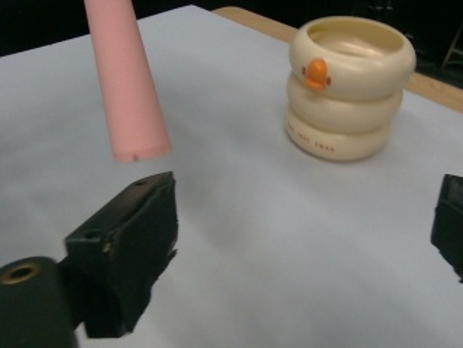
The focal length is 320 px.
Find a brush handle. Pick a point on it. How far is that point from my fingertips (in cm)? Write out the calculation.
Where the fingertips would meet: pixel (297, 192), depth ≈ 11.2 cm
Brush handle: pixel (126, 87), depth ≈ 16.0 cm
Ahead = object depth - fingertip depth = 16.0 - 11.2 = 4.8 cm
Right of the fingertips ≈ -8.4 cm
Down from the fingertips ≈ -5.0 cm
Total distance = sqrt(ahead^2 + right^2 + down^2) = sqrt(4.8^2 + (-8.4)^2 + (-5.0)^2) = 10.9 cm
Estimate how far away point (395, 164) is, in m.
0.294
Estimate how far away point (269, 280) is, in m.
0.210
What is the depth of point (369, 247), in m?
0.231
